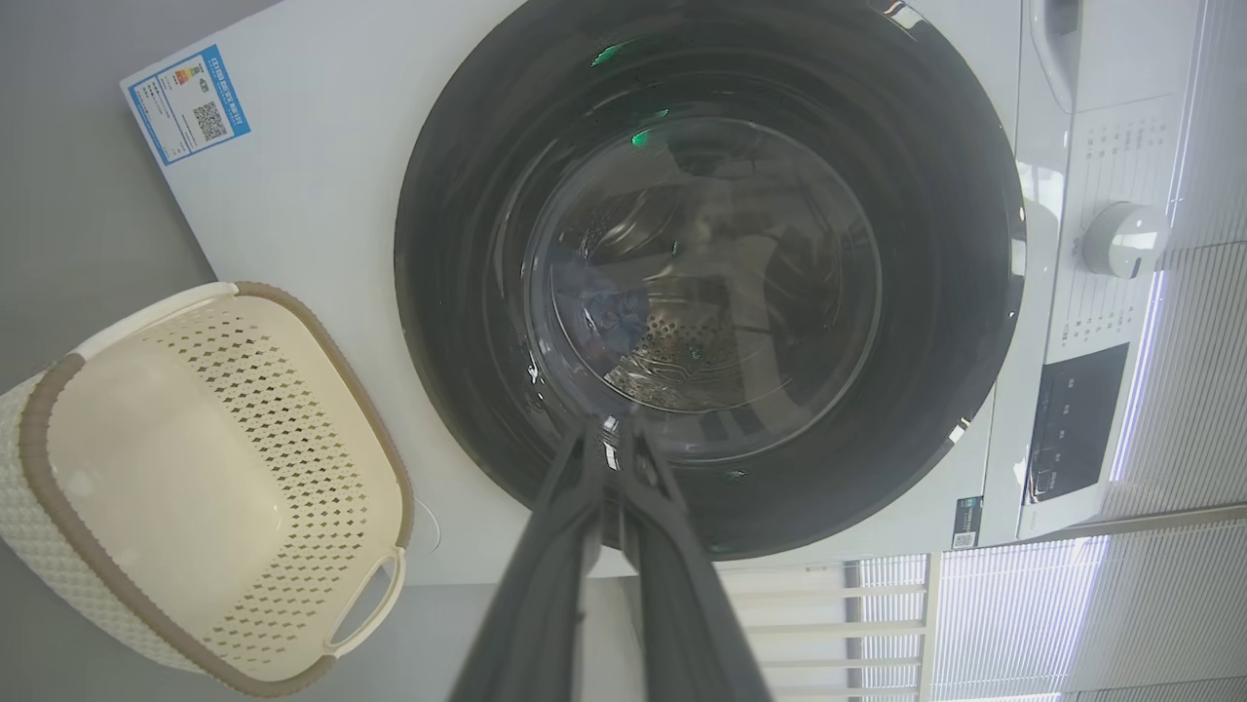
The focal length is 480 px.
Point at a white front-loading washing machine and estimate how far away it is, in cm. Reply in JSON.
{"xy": [664, 211], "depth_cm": 40.2}
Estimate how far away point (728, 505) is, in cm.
45.5
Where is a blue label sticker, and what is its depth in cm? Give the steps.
Location: (183, 96)
Edges: (171, 65), (205, 148)
Size in the image = √((205 − 171)² + (148 − 65)²) = 90 px
True size ≈ 6.8 cm
Depth = focal length × true size / size in the image = 480 × 6.8 / 90 = 36.3 cm
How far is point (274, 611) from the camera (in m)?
0.42
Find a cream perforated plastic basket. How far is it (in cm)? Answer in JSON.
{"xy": [206, 490], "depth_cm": 43.5}
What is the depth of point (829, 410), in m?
0.42
